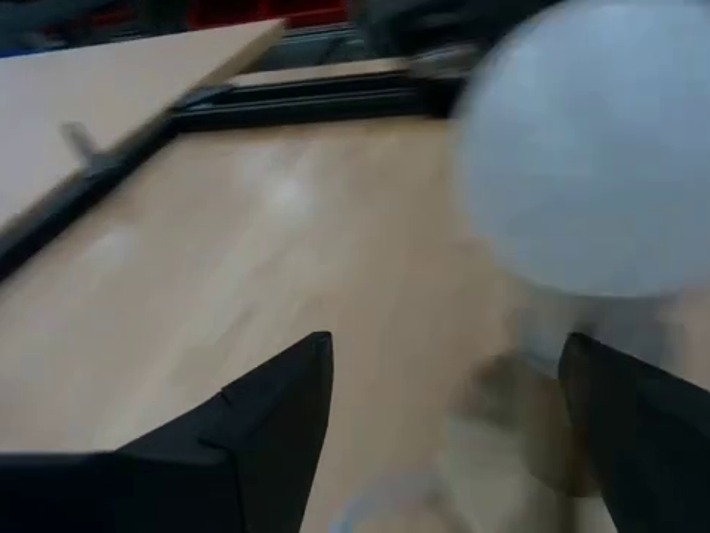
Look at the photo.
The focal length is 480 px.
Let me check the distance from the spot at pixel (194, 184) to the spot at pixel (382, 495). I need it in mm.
About 327 millimetres.
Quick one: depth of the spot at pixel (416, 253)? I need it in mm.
About 286 millimetres.
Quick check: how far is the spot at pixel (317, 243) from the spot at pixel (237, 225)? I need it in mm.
About 74 millimetres.
